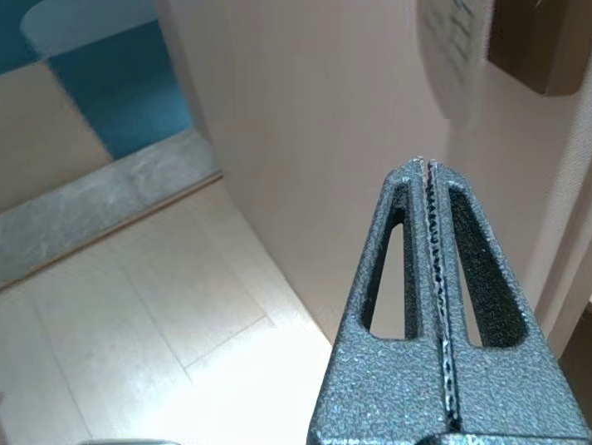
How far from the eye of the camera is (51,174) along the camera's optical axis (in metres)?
1.574

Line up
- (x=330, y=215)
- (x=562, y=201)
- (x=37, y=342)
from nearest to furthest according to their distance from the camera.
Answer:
(x=562, y=201)
(x=330, y=215)
(x=37, y=342)

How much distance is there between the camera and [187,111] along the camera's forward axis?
5.519 feet

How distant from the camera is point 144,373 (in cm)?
115.0

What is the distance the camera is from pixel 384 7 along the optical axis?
37.8 cm

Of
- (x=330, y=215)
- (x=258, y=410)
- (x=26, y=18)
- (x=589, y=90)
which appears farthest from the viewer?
(x=26, y=18)

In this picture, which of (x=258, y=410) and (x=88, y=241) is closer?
(x=258, y=410)

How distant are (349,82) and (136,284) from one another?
94.4 centimetres

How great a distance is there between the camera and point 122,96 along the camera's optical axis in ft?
5.826

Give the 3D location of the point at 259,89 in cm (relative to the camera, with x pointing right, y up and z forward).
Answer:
(-4.9, 18.5, 75.5)

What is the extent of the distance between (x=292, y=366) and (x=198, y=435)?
0.696ft

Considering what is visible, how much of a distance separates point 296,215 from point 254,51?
0.282 meters

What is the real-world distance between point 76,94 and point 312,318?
1.149 metres

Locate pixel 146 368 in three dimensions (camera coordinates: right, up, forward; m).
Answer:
(-0.300, -0.298, 1.155)

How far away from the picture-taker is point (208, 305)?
123.0cm

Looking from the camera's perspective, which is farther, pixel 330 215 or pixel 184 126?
pixel 184 126

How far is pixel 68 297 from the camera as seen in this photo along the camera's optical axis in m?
1.296

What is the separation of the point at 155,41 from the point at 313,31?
5.308 ft

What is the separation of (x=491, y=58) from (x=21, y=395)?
1175 millimetres

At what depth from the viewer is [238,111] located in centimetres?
92.9

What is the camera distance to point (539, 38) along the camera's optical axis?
9.38 inches

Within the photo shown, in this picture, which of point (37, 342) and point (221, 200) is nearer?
point (37, 342)

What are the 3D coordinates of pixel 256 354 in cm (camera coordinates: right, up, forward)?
(-7.7, -27.2, 113.5)
